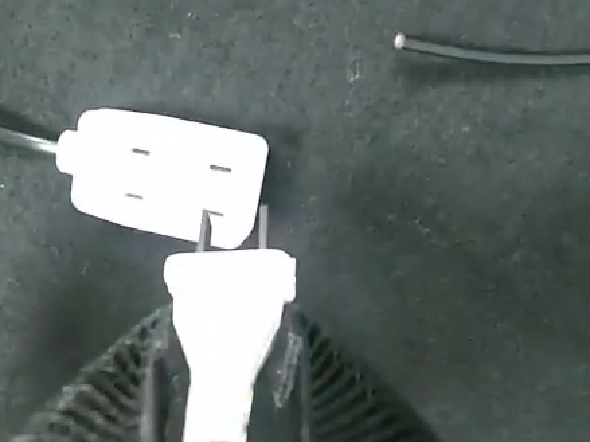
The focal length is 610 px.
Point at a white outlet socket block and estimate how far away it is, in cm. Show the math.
Pixel: (168, 173)
Opposite edges: (57, 153), (259, 195)
Size in the image = sqrt((259 - 57)^2 + (195 - 153)^2) = 206 px
Actual size: about 5.7 cm
Depth = focal length * actual size / size in the image = 610 * 5.7 / 206 = 16.9 cm
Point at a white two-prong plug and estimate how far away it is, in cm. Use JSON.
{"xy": [230, 302], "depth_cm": 11.7}
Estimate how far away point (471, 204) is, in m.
0.175
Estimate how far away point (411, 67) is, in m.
0.165
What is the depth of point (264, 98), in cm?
17.0
